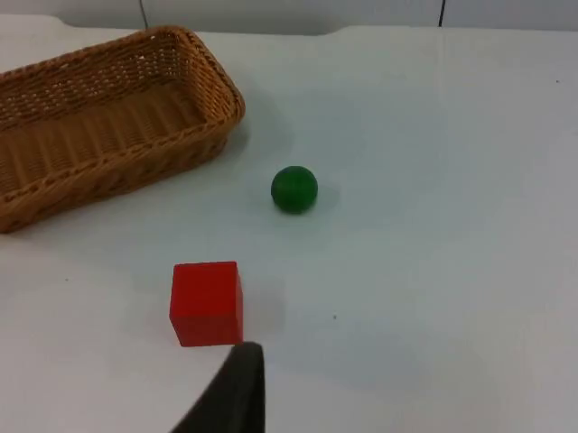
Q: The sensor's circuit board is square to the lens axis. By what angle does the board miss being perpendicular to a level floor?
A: around 49°
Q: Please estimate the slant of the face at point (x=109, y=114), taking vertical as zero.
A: around 90°
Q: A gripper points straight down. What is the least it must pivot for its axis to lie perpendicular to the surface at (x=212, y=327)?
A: around 87°
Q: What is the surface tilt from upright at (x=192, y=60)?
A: around 17°
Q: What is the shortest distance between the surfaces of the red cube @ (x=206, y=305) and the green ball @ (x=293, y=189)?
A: around 9cm
